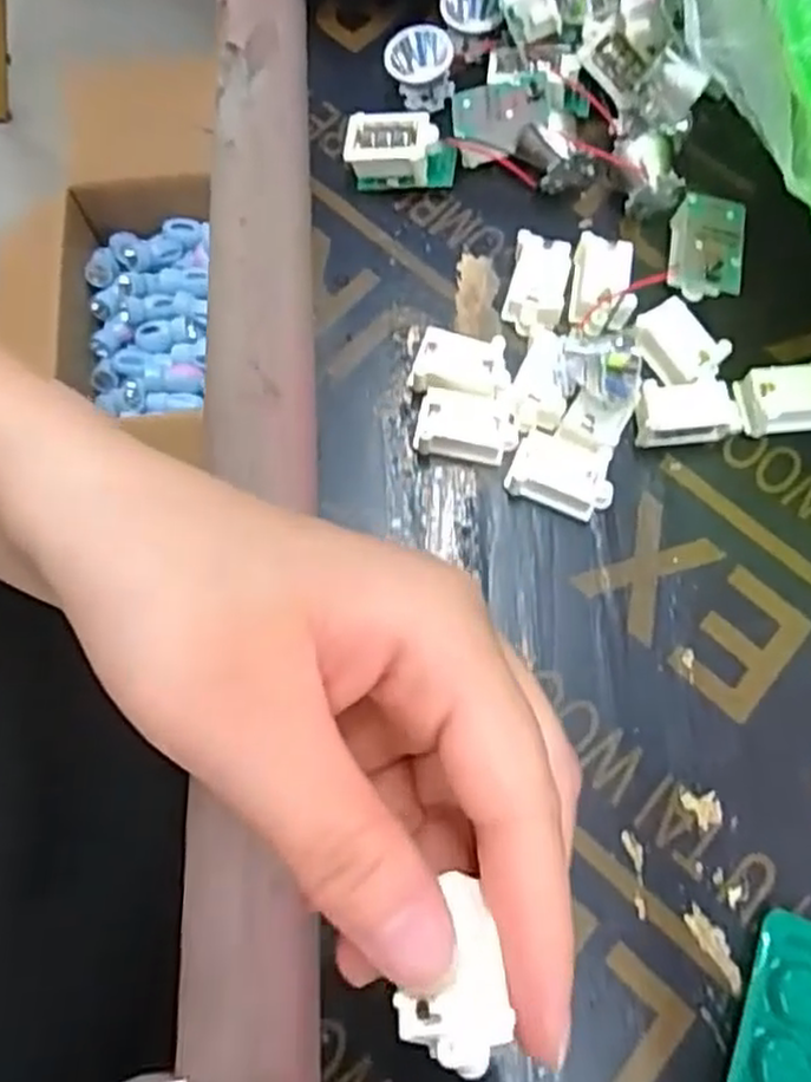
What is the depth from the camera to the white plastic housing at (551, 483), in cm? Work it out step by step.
Edge pixels: (512, 458), (613, 496)
Actual size parallel to the image plane ≈ 3.1 cm
Size in pixels = √((613 − 512)² + (496 − 458)²) = 108 px
Focal length ≈ 830 px
Depth = focal length × actual size / size in pixels = 830 × 3.1 / 108 = 23.8 cm
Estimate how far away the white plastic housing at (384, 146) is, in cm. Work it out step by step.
Edge pixels: (343, 141), (440, 141)
Actual size parallel to the image plane ≈ 3.1 cm
Size in pixels = 440 − 343 = 97 px
Depth = focal length × actual size / size in pixels = 830 × 3.1 / 97 = 26.5 cm
